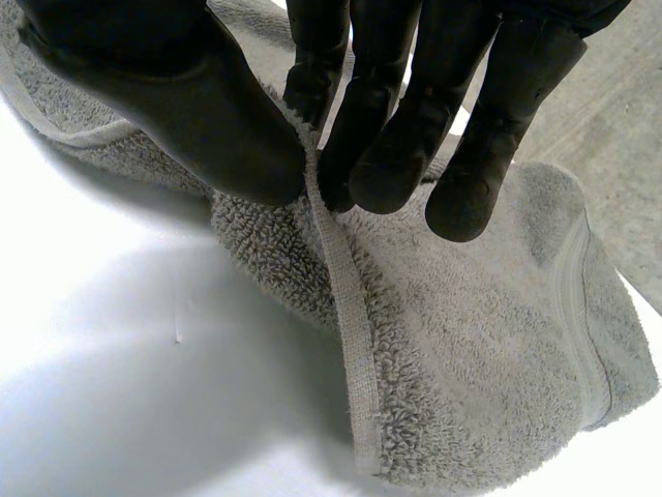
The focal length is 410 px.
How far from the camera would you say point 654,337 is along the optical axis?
48.5cm

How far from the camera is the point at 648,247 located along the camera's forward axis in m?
0.540

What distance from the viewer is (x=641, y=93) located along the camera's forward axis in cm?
53.5

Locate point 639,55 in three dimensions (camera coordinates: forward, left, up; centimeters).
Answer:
(53.4, -41.3, 25.1)

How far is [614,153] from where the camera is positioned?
1.836 feet

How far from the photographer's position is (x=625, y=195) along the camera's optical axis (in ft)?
1.818

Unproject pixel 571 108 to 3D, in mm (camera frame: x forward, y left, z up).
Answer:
(593, -359, 201)

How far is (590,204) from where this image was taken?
0.584 m

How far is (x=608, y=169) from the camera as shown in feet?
1.856

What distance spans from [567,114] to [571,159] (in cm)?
6.8

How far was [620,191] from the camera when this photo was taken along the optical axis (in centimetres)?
55.7

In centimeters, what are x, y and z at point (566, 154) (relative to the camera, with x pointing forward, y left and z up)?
(60.2, -35.6, 13.4)

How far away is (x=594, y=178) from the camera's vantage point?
22.77 inches
